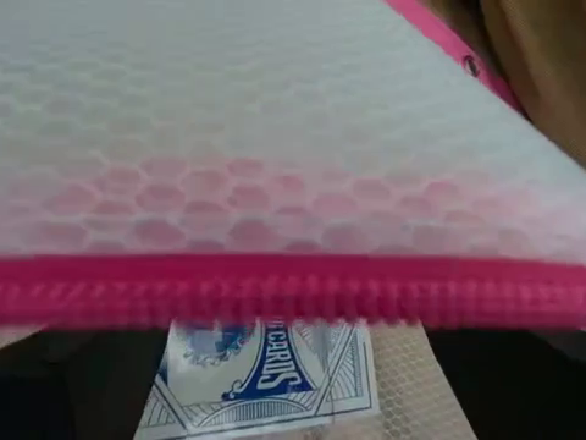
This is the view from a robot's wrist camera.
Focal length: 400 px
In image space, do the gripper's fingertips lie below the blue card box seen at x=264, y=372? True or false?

False

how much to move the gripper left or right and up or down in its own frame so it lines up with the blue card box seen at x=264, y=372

0.9 centimetres left, 4.9 centimetres down

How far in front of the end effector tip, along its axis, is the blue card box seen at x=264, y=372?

Approximately 2.1 centimetres

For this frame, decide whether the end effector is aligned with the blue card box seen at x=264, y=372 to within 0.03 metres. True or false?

False

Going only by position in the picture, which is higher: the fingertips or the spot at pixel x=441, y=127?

The spot at pixel x=441, y=127

